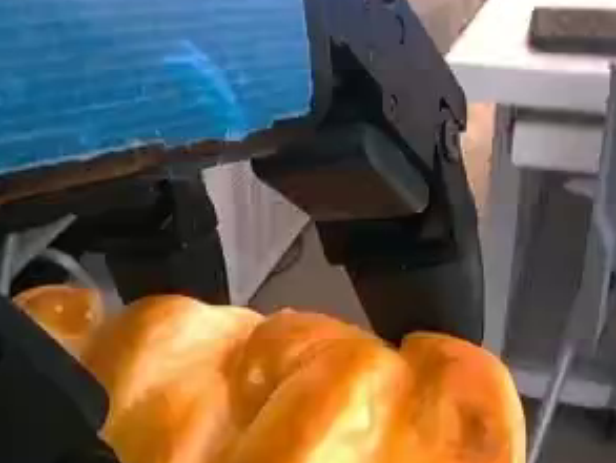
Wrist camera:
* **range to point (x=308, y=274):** 6.4 feet
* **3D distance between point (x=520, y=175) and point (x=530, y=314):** 0.9 feet
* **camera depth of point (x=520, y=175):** 4.2 feet
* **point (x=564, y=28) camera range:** 3.3 feet
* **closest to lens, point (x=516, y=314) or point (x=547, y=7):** point (x=547, y=7)
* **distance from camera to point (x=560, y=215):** 4.2 feet
